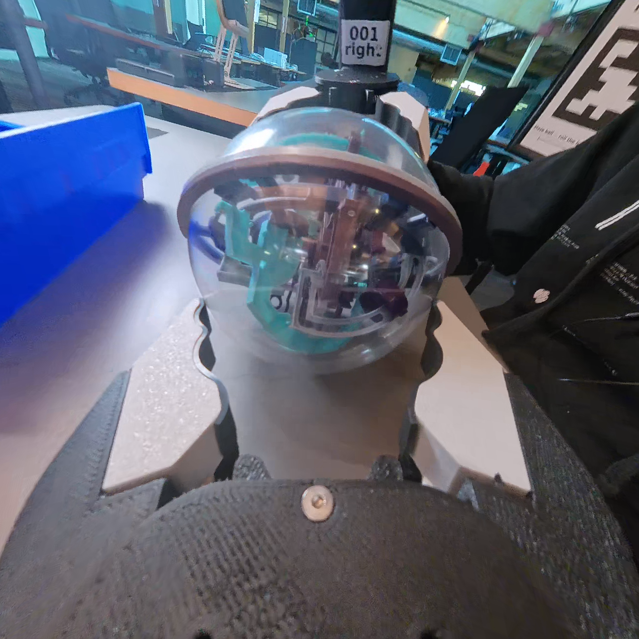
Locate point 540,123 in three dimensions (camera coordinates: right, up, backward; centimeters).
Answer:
(53.4, 47.3, -64.7)

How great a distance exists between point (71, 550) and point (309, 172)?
0.105 metres

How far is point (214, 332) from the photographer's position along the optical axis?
8.46 inches

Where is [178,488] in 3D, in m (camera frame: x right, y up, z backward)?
(-0.032, -0.038, -0.061)

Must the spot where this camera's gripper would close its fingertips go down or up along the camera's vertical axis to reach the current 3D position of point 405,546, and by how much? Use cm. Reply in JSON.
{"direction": "down", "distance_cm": 5.2}

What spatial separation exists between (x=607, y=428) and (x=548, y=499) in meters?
0.196

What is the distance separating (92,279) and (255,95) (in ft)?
3.302

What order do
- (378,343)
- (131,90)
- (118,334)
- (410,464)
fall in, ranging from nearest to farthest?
(378,343), (410,464), (118,334), (131,90)

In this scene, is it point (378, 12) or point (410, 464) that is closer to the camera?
point (410, 464)

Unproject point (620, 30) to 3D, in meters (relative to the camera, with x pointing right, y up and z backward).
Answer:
(0.594, 0.570, -0.528)

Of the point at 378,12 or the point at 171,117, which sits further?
the point at 171,117

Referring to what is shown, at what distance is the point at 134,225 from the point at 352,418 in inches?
12.06

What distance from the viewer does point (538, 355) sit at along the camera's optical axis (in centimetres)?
23.8

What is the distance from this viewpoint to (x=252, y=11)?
195.95 inches

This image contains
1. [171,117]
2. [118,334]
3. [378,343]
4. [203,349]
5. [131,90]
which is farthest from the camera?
[171,117]

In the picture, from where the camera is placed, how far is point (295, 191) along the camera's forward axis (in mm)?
92

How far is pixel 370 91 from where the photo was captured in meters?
0.215

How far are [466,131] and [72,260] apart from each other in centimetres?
134.4

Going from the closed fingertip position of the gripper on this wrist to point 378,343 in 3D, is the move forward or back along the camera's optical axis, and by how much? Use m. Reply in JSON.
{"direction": "back", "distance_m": 0.022}

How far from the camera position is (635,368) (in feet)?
0.577

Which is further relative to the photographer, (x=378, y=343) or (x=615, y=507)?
(x=615, y=507)

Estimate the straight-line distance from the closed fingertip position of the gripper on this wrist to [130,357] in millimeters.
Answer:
138

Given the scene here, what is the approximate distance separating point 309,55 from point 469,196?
6643mm

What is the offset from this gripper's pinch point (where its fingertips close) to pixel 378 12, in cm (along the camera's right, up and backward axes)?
(4.6, 22.6, -5.8)

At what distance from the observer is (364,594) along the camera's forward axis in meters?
0.040

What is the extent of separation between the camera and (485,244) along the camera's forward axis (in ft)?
1.267

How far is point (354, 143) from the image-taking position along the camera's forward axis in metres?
0.102
